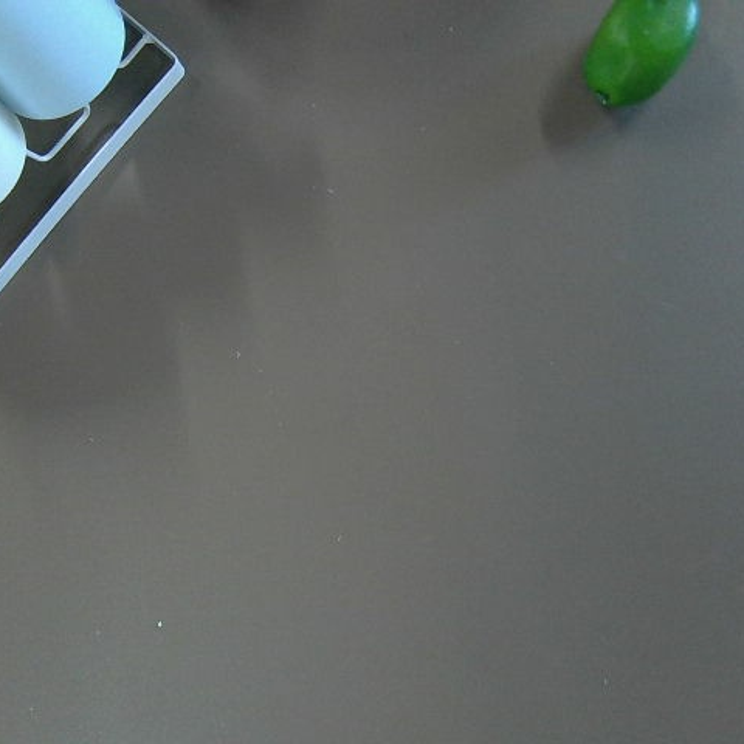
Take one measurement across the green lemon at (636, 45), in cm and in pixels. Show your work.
True span ≈ 4.6 cm
Opposite edges: (600, 27), (678, 66)
Span in the image = √((678 − 600)² + (66 − 27)²) = 87 px
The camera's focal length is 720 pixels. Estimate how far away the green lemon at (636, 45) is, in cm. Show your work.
Depth = focal length × true span ÷ span in the image = 720 × 4.6 ÷ 87 = 38.1 cm
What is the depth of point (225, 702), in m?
0.42
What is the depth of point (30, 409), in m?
0.44
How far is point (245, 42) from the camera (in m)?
0.44
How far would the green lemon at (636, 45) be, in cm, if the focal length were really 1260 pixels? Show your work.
Depth = focal length × true span ÷ span in the image = 1260 × 4.6 ÷ 87 = 66.6 cm
